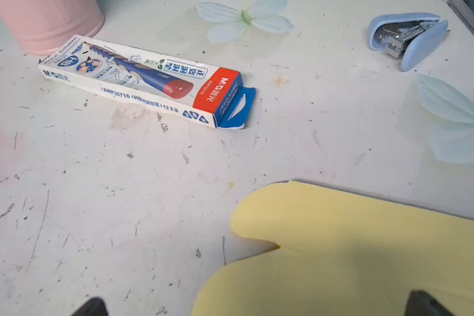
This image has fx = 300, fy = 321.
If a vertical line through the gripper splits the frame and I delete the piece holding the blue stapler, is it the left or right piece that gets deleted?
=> right
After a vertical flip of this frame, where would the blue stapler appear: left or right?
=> right
